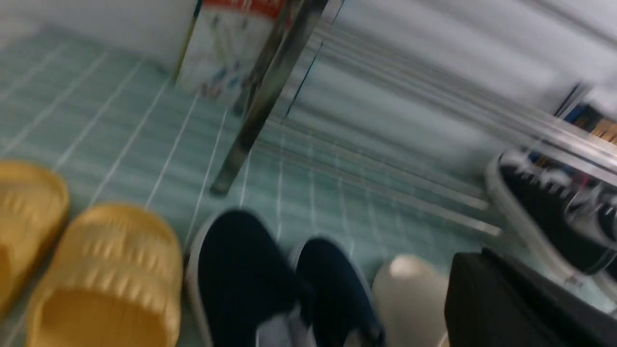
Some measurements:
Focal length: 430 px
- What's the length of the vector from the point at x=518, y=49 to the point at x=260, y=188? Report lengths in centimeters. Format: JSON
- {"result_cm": 46.7}
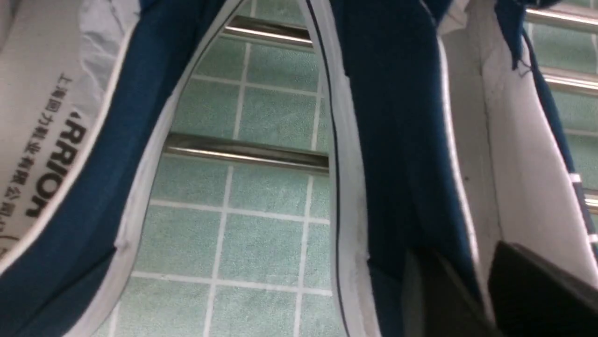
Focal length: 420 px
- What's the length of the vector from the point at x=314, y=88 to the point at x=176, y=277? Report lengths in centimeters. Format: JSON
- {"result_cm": 14.0}
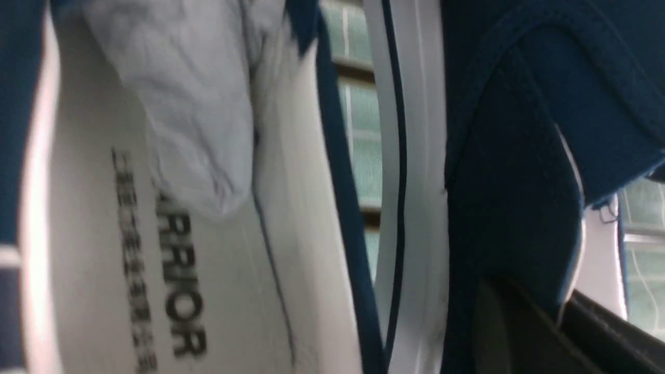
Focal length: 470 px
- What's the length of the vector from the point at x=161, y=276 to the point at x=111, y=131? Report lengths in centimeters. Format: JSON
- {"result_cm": 3.9}
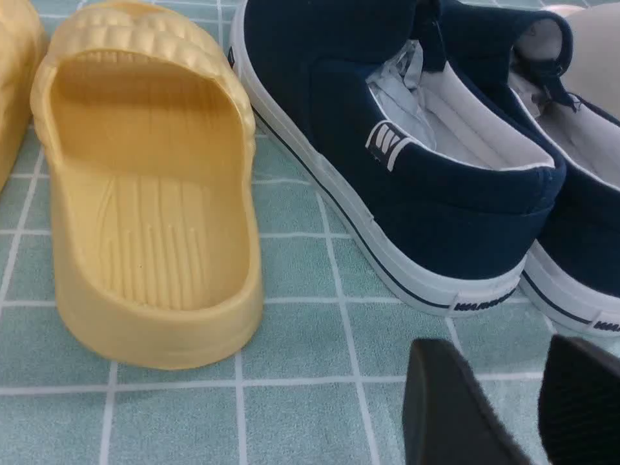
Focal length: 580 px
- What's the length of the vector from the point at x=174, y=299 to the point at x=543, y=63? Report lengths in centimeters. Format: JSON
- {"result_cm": 22.1}
